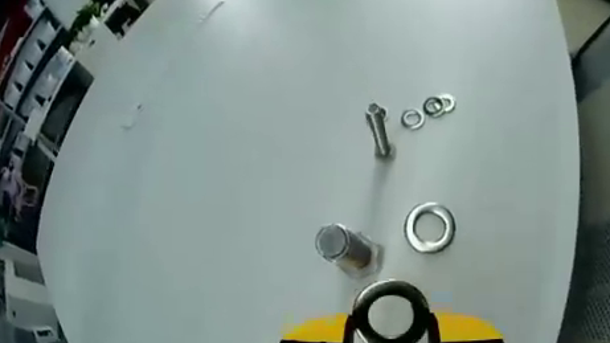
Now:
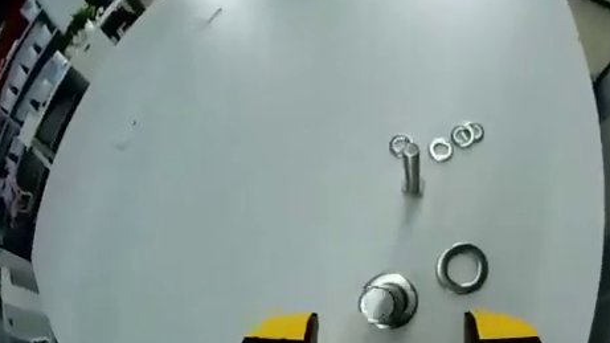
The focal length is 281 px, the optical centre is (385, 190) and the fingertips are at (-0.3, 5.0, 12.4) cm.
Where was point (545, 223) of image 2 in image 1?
[516, 189]
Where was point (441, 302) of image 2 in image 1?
[408, 260]
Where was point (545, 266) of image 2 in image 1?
[515, 232]
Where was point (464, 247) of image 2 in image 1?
[433, 207]
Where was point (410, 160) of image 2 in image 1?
[375, 120]
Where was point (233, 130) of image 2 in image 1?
[229, 110]
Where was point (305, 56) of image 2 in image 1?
[297, 41]
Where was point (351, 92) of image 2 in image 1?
[335, 71]
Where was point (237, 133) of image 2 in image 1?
[232, 112]
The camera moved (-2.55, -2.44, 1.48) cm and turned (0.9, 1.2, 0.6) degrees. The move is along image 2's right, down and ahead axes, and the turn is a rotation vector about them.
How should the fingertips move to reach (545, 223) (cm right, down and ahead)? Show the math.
In image 1: (516, 189)
Lens distortion: too large to triangulate
Estimated depth ≈ 19.0 cm
Right of the camera ≈ 12.3 cm
Down from the camera ≈ 2.5 cm
Offset = (right, down, depth) − fingertips = (12.3, 2.5, 19.0) − (-0.3, 5.0, 12.4) = (12.6, -2.5, 6.6) cm
Between the fingers? no
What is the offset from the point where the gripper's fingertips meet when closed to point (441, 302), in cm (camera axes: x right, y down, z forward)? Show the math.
In image 1: (408, 260)
Lens distortion: too large to triangulate
Estimated depth ≈ 18.1 cm
Right of the camera ≈ 3.8 cm
Down from the camera ≈ 7.8 cm
Offset = (right, down, depth) − fingertips = (3.8, 7.8, 18.1) − (-0.3, 5.0, 12.4) = (4.1, 2.8, 5.7) cm
Between the fingers? no
